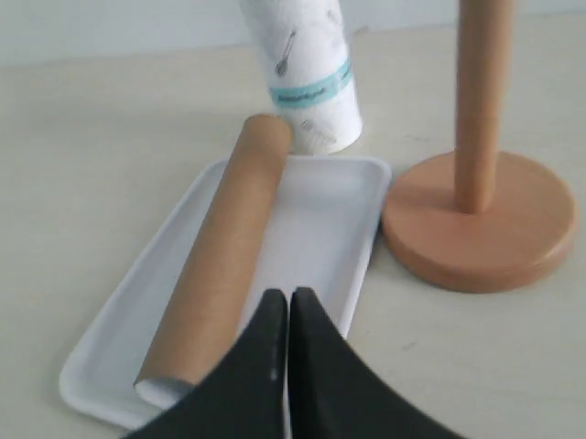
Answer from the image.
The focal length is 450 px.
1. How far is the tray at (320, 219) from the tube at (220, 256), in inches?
4.1 in
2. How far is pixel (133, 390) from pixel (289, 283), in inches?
5.1 in
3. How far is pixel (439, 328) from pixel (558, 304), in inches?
2.9 in
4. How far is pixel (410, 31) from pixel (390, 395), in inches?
24.2 in
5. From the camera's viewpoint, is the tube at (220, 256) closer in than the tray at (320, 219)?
yes
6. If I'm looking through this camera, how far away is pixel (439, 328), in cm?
28.5 cm
